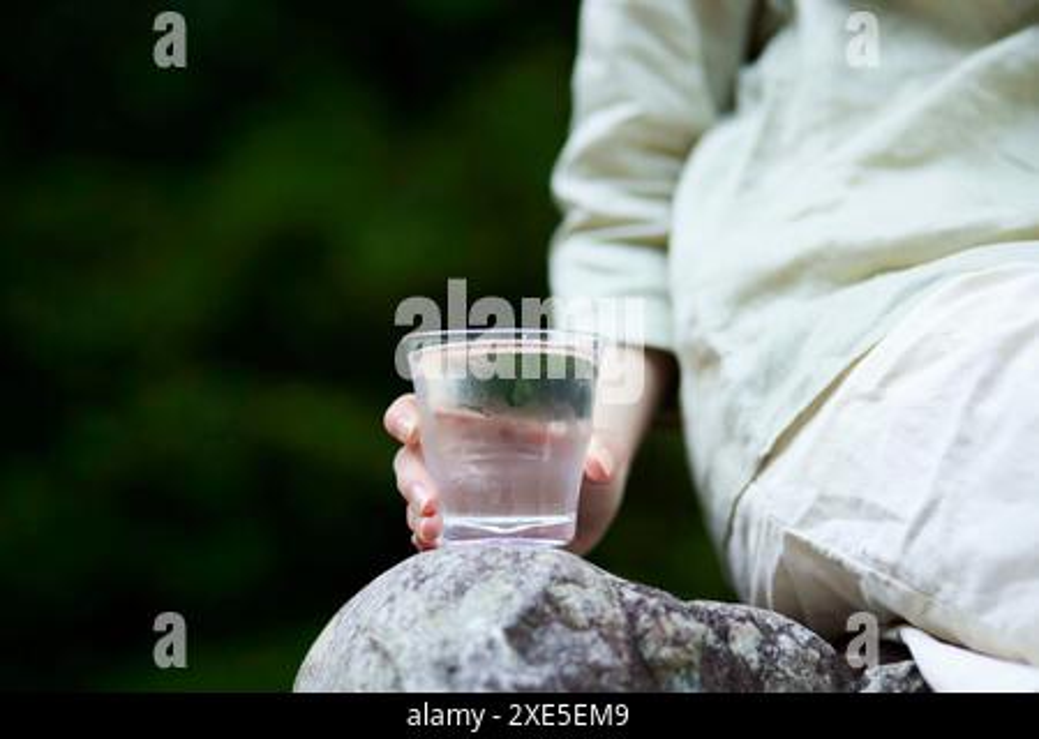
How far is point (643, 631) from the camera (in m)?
0.950
